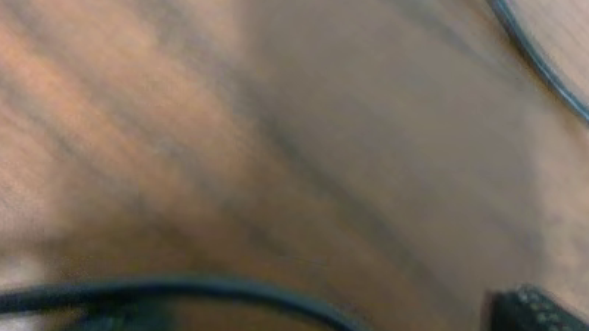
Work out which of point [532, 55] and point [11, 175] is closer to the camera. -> Point [11, 175]
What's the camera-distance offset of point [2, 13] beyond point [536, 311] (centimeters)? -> 2.8 cm
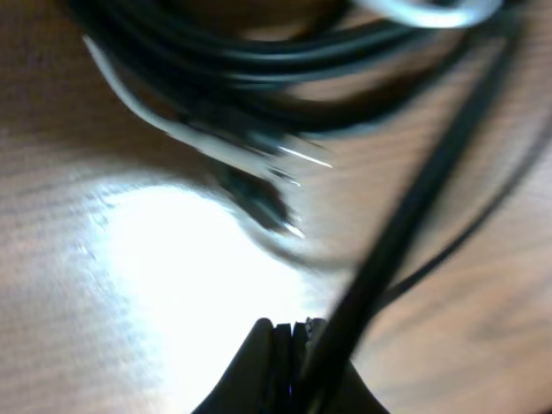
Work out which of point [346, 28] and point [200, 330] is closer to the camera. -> Point [346, 28]
